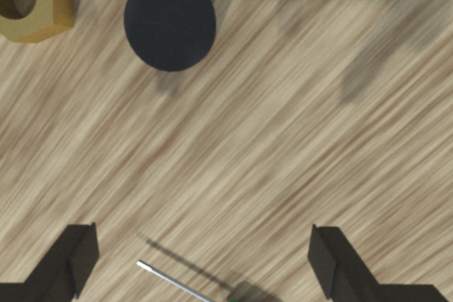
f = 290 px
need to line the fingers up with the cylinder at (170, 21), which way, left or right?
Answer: left
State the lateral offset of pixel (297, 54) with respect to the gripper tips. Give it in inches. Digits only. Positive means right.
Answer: 2.0
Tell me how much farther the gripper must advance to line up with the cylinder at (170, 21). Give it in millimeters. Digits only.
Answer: 34
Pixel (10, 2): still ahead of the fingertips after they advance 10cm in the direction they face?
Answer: No
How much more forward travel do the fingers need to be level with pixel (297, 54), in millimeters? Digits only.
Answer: 59
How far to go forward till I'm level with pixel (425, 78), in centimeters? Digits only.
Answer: 5.7
